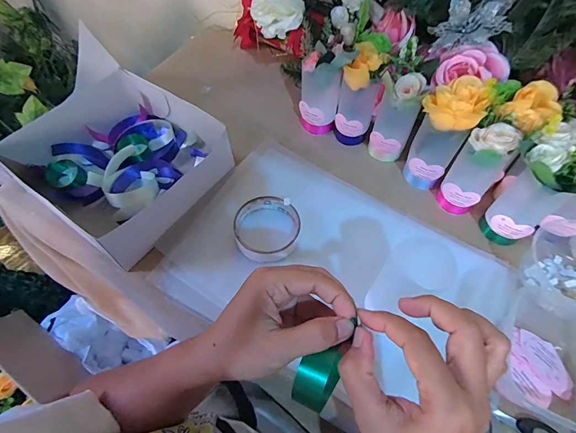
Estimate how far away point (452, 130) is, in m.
0.412
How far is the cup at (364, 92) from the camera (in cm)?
48.0
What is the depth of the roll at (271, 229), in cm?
42.7
